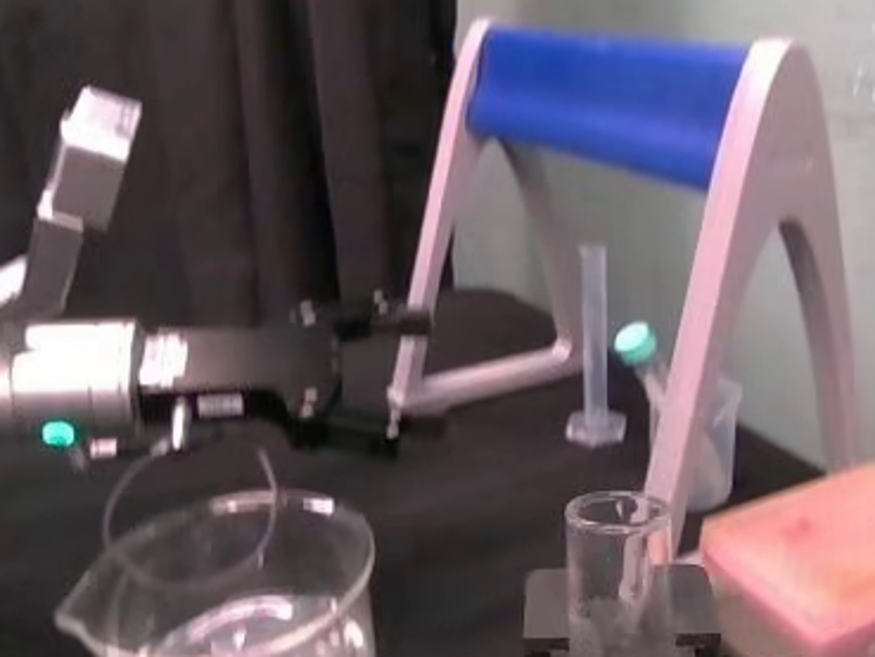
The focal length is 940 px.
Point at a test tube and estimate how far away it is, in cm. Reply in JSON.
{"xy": [624, 646], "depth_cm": 14.8}
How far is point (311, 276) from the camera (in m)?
1.158
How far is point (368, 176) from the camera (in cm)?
100.5
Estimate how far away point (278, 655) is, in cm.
27.6
